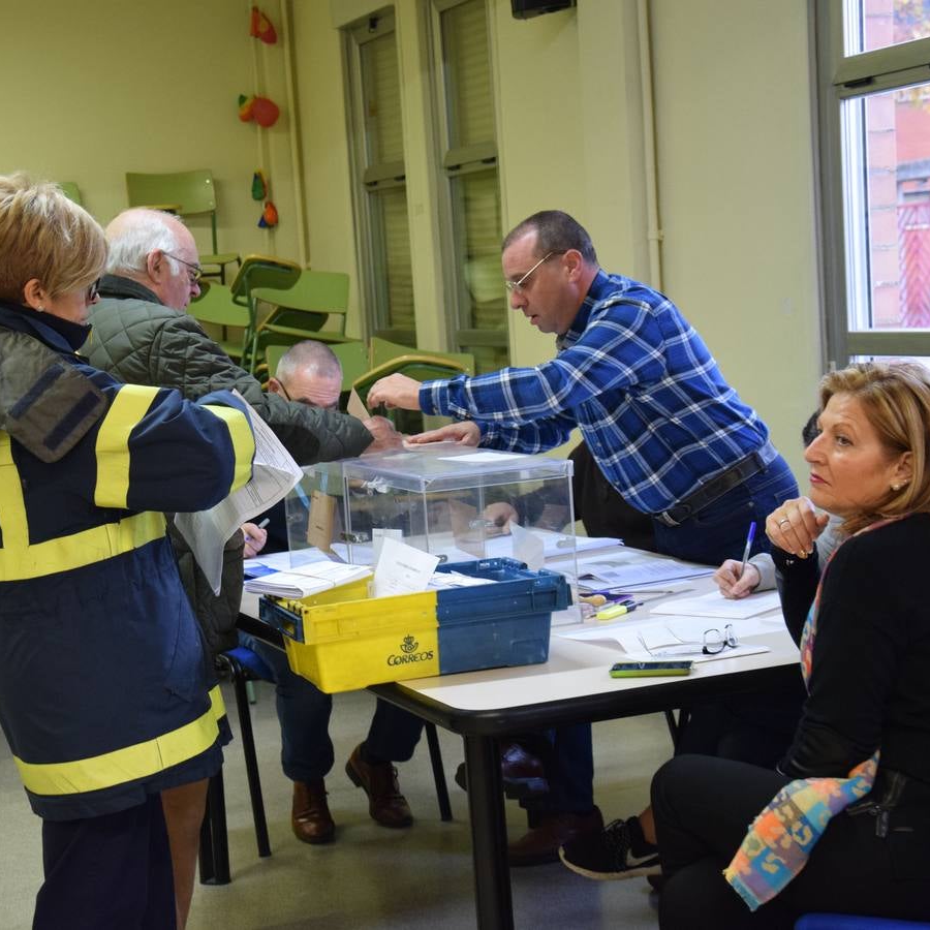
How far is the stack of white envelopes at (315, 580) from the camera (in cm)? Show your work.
Edges: (254, 593), (367, 567)
True size parallel to the image plane ≈ 20.3 cm
Size in pixels = √((367 - 254)² + (593 - 567)²) = 116 px
Focal length ≈ 1410 px
Distance = focal length · true size / size in pixels = 1410 · 20.3 / 116 = 246.8 cm
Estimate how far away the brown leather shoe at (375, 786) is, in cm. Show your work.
Edges: (358, 745), (406, 828)
True size parallel to the image plane ≈ 26.4 cm
Size in pixels = √((406 - 358)² + (828 - 745)²) = 96 px
Distance = focal length · true size / size in pixels = 1410 · 26.4 / 96 = 387.8 cm
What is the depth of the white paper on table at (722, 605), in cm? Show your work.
Edges: (655, 606), (780, 605)
True size parallel to the image plane ≈ 23.7 cm
Size in pixels = √((780 - 655)² + (606 - 605)²) = 125 px
Distance = focal length · true size / size in pixels = 1410 · 23.7 / 125 = 267.3 cm
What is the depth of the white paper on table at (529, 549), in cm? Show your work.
Edges: (511, 524), (542, 568)
True size parallel to the image plane ≈ 10.5 cm
Size in pixels = √((542 - 511)² + (568 - 524)²) = 54 px
Distance = focal length · true size / size in pixels = 1410 · 10.5 / 54 = 274.2 cm
